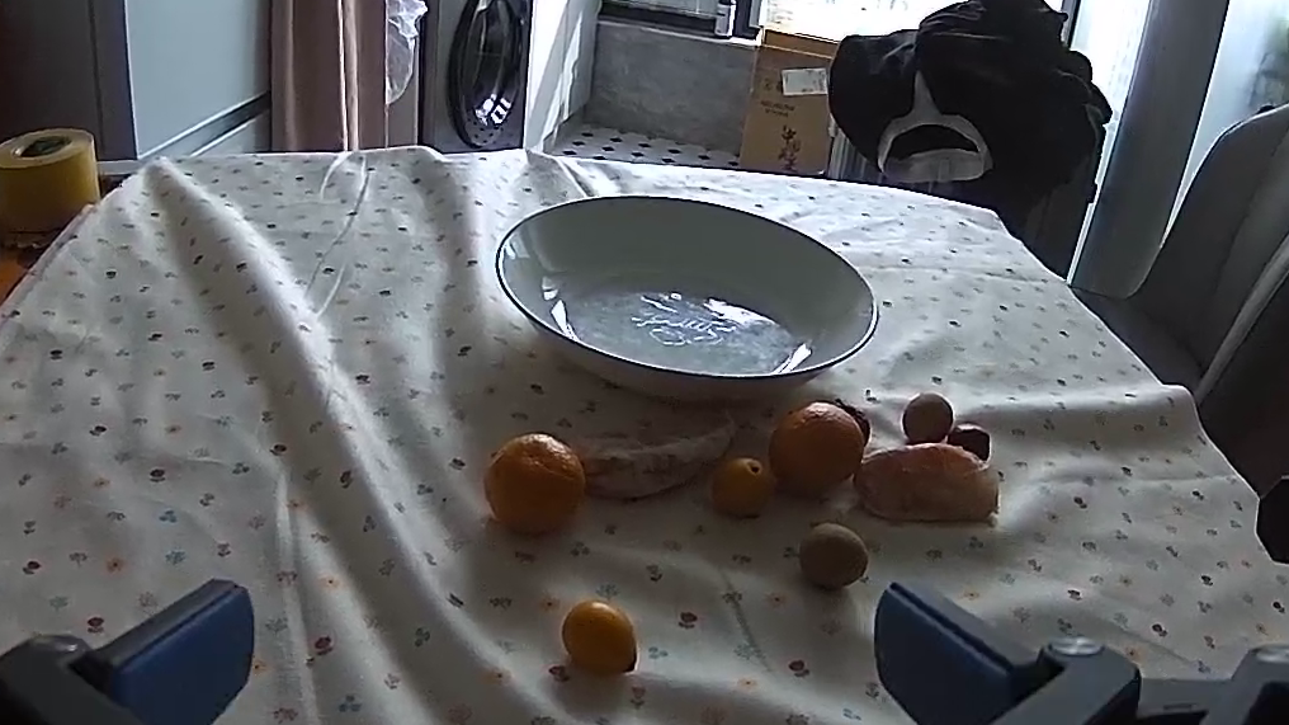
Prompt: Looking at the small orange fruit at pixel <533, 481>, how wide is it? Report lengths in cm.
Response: Approx. 3.9 cm.

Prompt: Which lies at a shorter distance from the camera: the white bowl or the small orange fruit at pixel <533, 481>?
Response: The small orange fruit.

